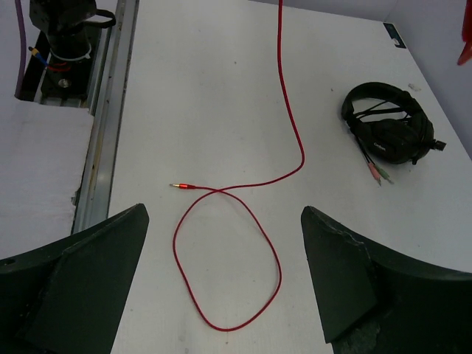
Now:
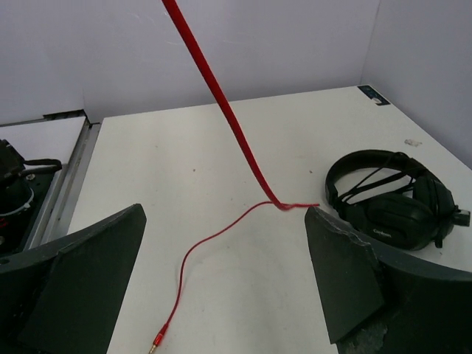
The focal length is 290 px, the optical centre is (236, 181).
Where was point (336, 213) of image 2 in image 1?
[348, 127]
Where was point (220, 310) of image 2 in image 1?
[255, 173]
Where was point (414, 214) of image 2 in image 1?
[408, 136]
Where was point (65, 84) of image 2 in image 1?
out of view
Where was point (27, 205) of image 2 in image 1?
[88, 56]
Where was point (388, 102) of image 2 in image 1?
[404, 46]
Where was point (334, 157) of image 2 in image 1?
[354, 82]
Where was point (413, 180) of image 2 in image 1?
[408, 116]
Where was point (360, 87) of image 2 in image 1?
[385, 24]
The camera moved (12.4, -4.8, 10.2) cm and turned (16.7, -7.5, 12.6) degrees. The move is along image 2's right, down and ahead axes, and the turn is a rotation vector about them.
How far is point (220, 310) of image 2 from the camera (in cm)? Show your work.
Match in image 1: (255, 173)
Lens distortion: small
With the camera's turn undone = (255, 173) rotated by (-16.7, 7.5, -12.6) degrees = (302, 251)
Disparity in x = 302 − 220 = 82 px
Pixels from centre = 302 − 236 = 66 px
Depth = (focal length × move right − pixels from centre × move ahead) / disparity = (290 × 12.4 − 66 × 10.2) / 82 = (3596 − 673.2) / 82 = 2922.8 / 82 = 35.6 cm
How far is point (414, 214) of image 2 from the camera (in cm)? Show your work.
Match in image 1: (408, 136)
Lens distortion: small
With the camera's turn undone = (408, 136) rotated by (-16.7, 7.5, -12.6) degrees = (453, 177)
Disparity in x = 453 − 414 = 39 px
Pixels from centre = 453 − 236 = 217 px
Depth = (focal length × move right − pixels from centre × move ahead) / disparity = (290 × 12.4 − 217 × 10.2) / 39 = (3596 − 2213.4) / 39 = 1382.6 / 39 = 35.5 cm
